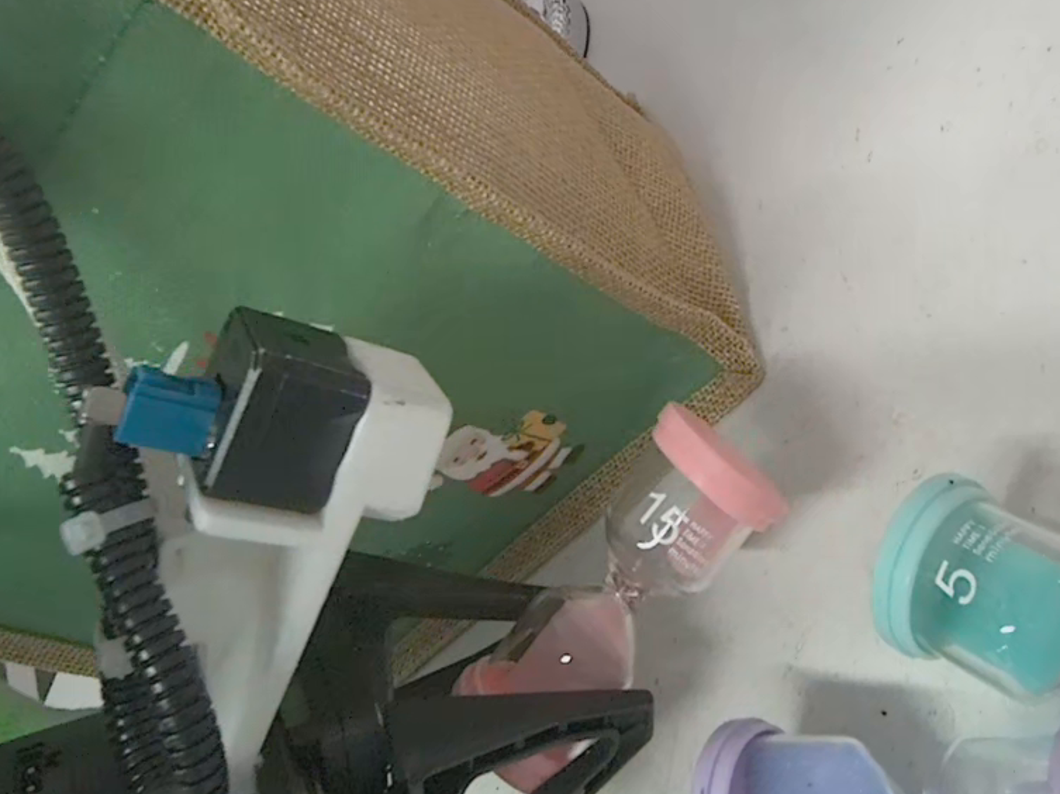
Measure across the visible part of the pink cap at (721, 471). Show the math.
Actual size: about 4.3 cm
Edges: (661, 418), (776, 521)
Size in pixels = sqrt((776 - 661)^2 + (521 - 418)^2) = 154 px
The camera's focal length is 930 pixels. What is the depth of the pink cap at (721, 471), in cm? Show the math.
Depth = focal length * actual size / size in pixels = 930 * 4.3 / 154 = 26.0 cm
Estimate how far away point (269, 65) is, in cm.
22.5
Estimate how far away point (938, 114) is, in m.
0.334
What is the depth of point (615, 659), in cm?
27.0
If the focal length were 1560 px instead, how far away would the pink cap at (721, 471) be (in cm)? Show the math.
Depth = focal length * actual size / size in pixels = 1560 * 4.3 / 154 = 43.6 cm
